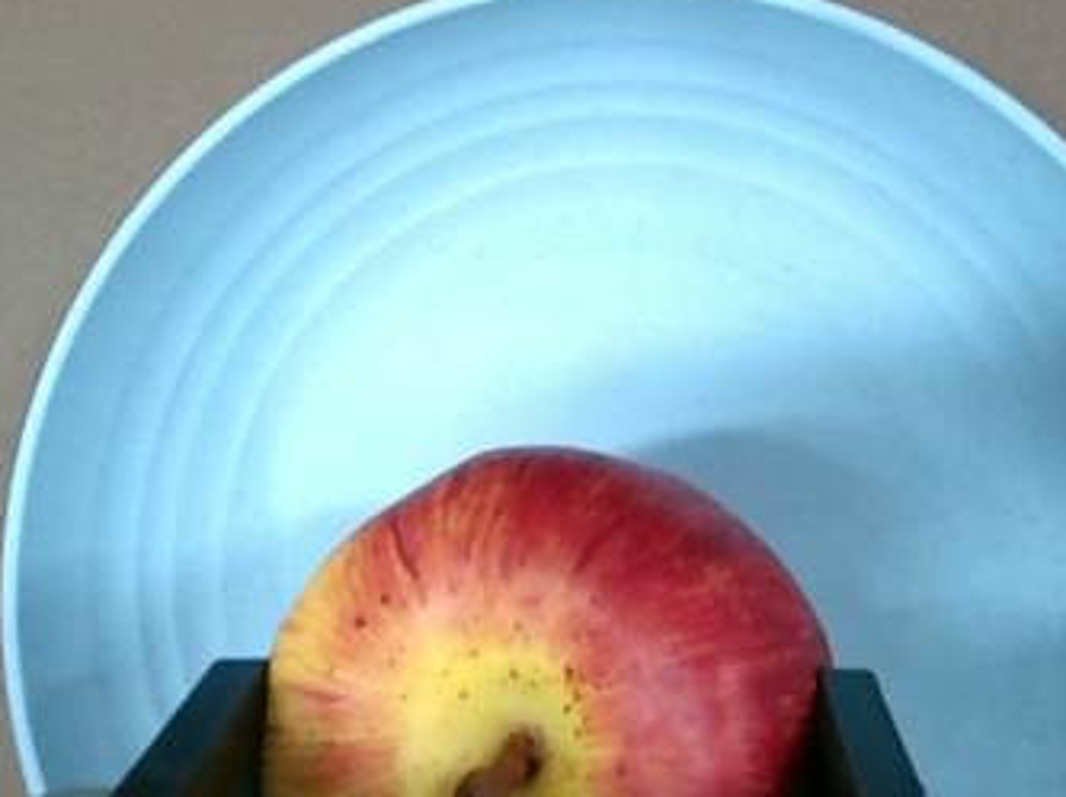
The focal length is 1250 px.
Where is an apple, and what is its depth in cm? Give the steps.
Pixel: (536, 766)
Opposite edges: (270, 739), (804, 762)
Size in the image = √((804 - 270)² + (762 - 739)²) = 534 px
True size ≈ 6.1 cm
Distance = focal length × true size / size in the image = 1250 × 6.1 / 534 = 14.3 cm
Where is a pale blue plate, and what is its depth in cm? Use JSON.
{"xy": [709, 228], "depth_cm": 21.1}
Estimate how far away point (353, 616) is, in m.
0.144
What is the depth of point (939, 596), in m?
0.205
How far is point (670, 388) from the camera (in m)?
0.212
